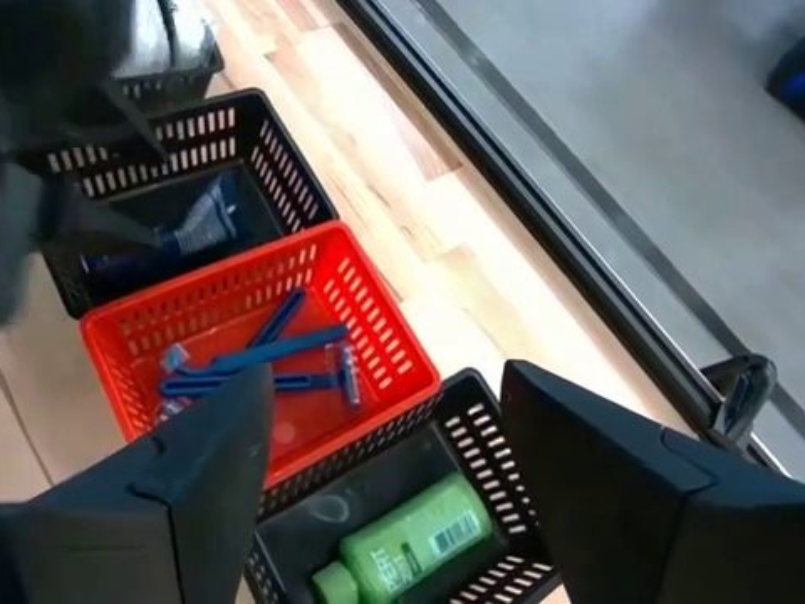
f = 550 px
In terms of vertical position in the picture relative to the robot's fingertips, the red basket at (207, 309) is further up.
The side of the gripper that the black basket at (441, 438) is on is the right.
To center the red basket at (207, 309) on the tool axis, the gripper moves 92 mm to the left and 57 mm down.
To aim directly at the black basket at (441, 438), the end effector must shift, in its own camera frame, down.
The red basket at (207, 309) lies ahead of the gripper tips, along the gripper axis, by 194 mm.
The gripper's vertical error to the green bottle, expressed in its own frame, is 160 mm down.
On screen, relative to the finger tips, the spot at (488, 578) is lower.
